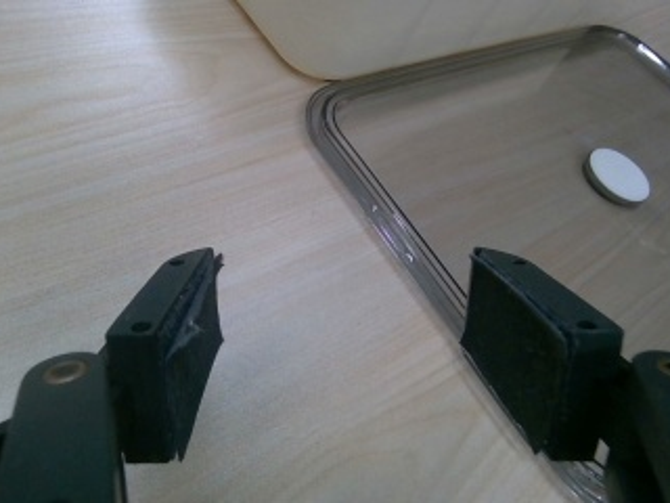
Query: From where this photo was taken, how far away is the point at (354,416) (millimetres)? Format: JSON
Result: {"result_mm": 145}
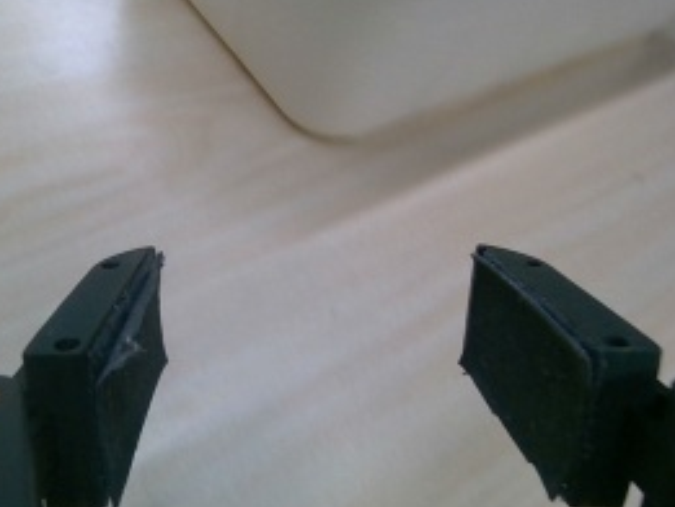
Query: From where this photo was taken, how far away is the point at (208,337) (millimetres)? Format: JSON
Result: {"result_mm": 170}
